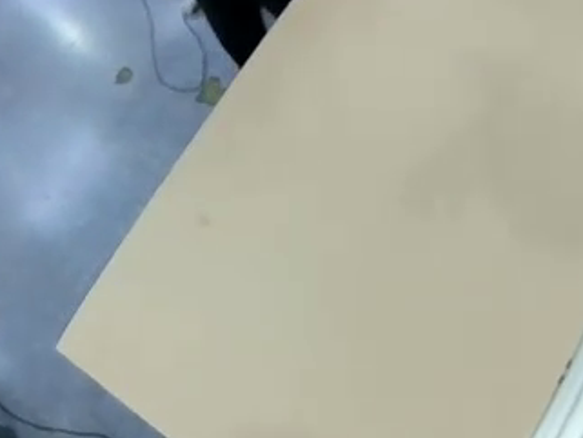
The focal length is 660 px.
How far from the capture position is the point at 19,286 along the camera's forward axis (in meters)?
2.167

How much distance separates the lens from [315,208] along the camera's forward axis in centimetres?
83.6

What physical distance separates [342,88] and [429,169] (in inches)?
7.36

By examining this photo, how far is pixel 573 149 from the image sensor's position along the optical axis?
2.463 ft

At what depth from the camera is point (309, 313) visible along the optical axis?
77.3cm

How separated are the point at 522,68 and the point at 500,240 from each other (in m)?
0.252

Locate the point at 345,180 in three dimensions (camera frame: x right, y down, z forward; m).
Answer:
(0.069, -0.049, 0.837)

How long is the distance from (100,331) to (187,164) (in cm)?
26.9

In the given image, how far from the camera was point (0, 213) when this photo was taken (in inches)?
93.48

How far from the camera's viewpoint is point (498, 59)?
2.772ft

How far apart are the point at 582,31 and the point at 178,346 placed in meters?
0.684

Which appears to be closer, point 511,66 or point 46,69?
point 511,66

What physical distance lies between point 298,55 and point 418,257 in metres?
0.379

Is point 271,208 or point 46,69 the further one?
point 46,69

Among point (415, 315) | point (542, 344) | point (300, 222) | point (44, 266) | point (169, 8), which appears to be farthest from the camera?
point (169, 8)

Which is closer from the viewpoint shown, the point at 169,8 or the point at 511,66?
the point at 511,66

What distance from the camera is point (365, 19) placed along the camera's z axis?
0.953 m

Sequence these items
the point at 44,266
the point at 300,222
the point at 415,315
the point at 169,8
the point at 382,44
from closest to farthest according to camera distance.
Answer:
1. the point at 415,315
2. the point at 300,222
3. the point at 382,44
4. the point at 44,266
5. the point at 169,8

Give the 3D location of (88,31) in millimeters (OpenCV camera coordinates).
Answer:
(-862, -829, 2702)

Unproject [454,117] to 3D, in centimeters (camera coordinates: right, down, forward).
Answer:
(21.0, -13.2, 82.6)

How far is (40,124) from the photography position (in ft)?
8.265

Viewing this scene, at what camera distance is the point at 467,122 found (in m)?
0.817

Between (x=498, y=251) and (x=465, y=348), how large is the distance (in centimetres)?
11.8
